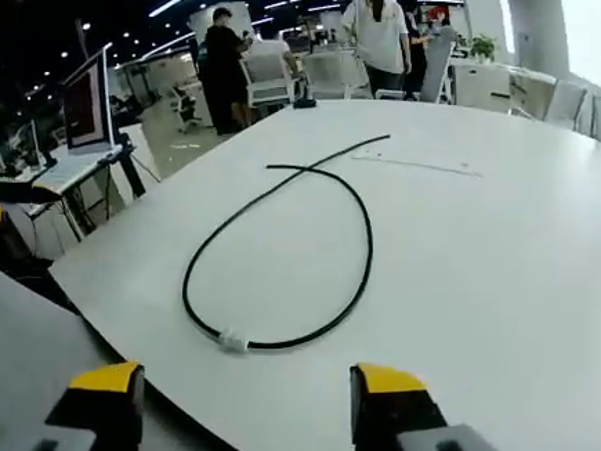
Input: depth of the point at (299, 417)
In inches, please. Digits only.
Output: 8.1
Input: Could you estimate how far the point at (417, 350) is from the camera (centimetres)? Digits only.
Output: 23.6
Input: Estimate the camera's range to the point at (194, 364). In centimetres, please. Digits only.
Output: 25.8
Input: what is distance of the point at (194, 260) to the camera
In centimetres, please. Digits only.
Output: 38.9
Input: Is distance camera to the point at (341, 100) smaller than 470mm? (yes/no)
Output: no
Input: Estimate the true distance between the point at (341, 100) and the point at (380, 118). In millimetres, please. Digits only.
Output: 270
